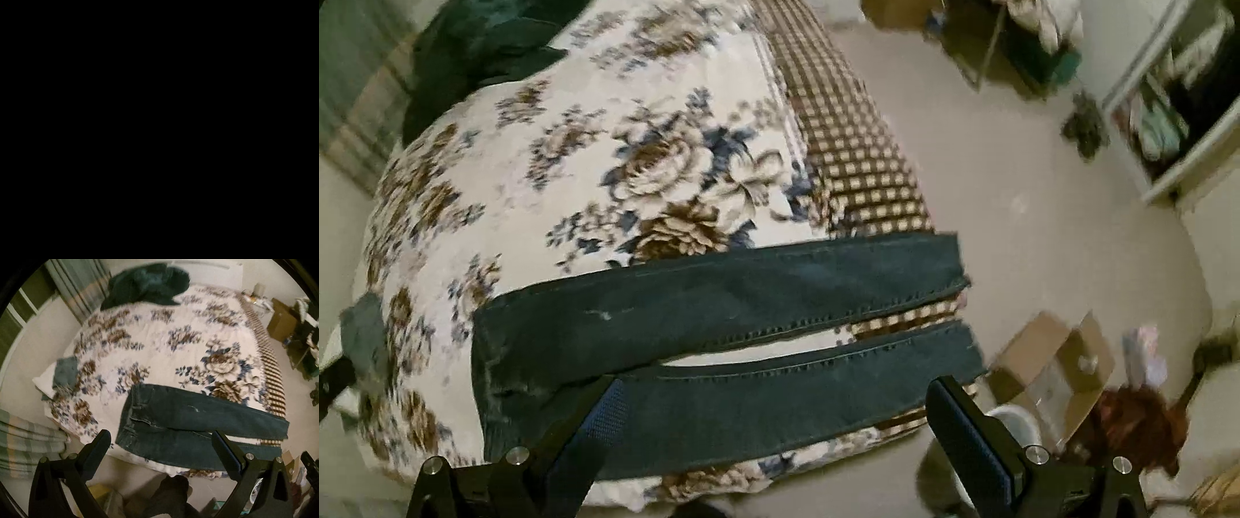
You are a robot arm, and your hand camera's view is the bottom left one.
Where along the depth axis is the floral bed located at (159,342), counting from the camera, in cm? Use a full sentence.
The depth of the floral bed located at (159,342) is 66.6 cm.

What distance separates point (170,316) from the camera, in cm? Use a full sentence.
Point (170,316) lies at roughly 75.1 cm from the camera.

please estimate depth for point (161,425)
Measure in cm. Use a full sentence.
Measured from the camera, point (161,425) is 51.0 cm away.

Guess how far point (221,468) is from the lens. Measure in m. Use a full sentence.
Point (221,468) appears at a camera distance of 0.426 m.

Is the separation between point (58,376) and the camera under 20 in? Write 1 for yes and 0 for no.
0

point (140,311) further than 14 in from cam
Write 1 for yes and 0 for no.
1

